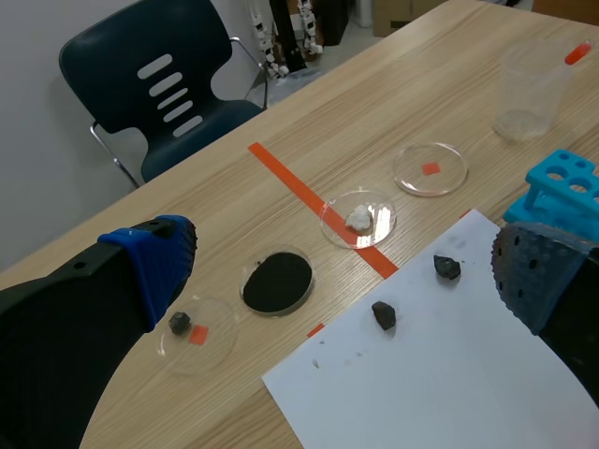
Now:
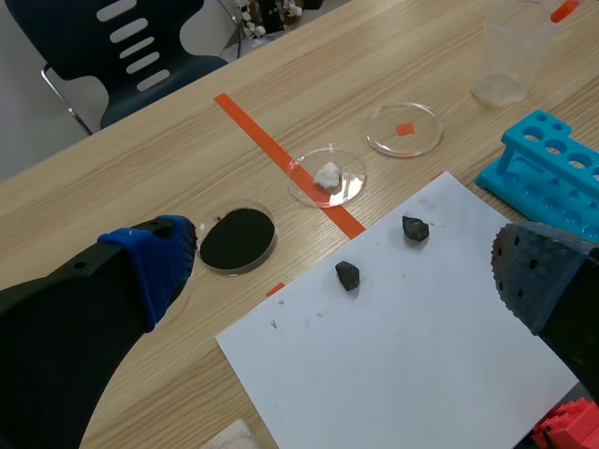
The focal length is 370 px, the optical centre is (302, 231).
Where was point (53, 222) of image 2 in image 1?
hidden
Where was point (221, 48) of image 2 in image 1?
[247, 88]
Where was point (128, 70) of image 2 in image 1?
[165, 119]
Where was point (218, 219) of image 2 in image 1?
[258, 263]
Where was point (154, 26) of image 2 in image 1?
[188, 78]
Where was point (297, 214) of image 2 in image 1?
[332, 256]
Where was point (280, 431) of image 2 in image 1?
out of view
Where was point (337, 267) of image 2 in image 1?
[373, 307]
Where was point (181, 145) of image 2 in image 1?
[220, 193]
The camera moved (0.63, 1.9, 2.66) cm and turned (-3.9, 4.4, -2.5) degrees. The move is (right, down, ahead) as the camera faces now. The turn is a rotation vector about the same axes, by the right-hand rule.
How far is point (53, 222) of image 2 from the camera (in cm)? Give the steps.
Match in image 1: hidden, so can't triangulate
Depth ~ 45.1 cm
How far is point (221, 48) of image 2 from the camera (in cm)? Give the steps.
Match in image 1: (247, 88)
Lens distortion: small
Without the rotation = (247, 88) rotated by (3.9, -4.4, 2.5) degrees = (223, 53)
Shift in y = 53 - 48 = 5 px, too small to triangulate
Depth ~ 187.3 cm
